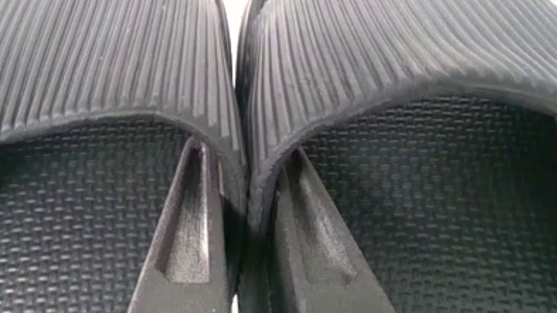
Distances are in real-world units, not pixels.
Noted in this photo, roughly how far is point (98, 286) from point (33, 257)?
0.027 metres

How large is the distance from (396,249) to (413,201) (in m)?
0.021

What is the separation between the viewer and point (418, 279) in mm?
173

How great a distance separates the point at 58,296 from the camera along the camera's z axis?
14.9cm

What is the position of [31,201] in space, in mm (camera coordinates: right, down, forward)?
(-94, 17, 163)

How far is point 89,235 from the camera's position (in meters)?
0.159

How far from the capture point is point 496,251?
18.3cm

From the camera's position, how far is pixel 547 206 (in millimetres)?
189

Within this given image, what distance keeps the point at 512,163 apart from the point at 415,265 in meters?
0.059

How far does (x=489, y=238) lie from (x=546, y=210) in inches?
0.99

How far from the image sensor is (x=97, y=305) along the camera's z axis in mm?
149

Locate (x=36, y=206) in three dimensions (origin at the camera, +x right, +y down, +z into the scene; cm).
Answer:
(-9.2, 1.9, 16.3)

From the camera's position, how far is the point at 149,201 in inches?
6.47

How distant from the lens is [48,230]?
0.159 m

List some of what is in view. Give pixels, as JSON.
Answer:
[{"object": "black slippers", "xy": [84, 81]}]
